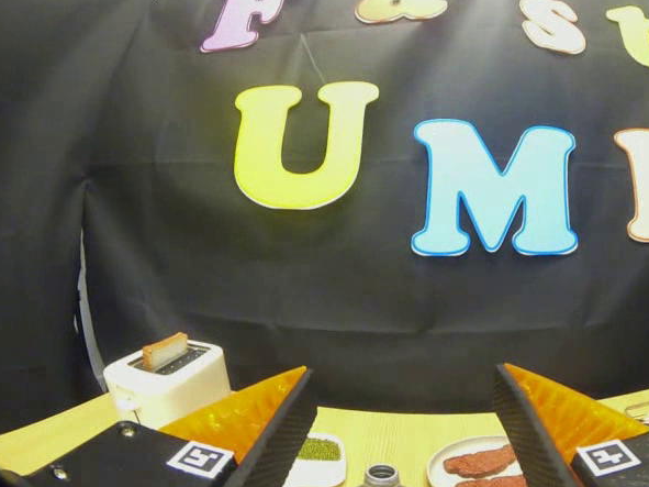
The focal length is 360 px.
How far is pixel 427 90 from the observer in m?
0.645

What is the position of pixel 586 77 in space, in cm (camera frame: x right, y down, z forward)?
(56.8, -43.8, 56.8)

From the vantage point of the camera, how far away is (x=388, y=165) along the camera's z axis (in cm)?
65.5

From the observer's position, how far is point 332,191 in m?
0.675

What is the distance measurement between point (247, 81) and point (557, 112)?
0.685 metres

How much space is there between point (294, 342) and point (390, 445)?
1.013 ft

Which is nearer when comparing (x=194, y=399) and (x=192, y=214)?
(x=194, y=399)

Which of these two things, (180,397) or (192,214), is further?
(192,214)

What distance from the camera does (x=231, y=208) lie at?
0.722 m

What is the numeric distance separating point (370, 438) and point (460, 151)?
1.949 ft

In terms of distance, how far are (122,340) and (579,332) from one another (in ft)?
3.485

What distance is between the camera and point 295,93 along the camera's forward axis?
27.71 inches

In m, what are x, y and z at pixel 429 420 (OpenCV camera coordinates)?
(0.153, 0.332, 0.501)

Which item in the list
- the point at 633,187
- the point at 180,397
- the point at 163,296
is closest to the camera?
the point at 180,397

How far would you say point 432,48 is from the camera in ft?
2.124

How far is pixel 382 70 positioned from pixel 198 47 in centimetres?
50.3

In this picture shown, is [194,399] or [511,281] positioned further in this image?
[511,281]

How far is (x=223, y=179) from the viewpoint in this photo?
28.62 inches

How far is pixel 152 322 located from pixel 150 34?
0.913 metres

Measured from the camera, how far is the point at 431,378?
0.627 m

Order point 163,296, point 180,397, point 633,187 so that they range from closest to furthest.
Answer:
point 180,397 < point 633,187 < point 163,296

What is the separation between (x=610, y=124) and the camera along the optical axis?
557 mm

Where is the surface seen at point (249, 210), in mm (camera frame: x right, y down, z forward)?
(-152, -73, 713)
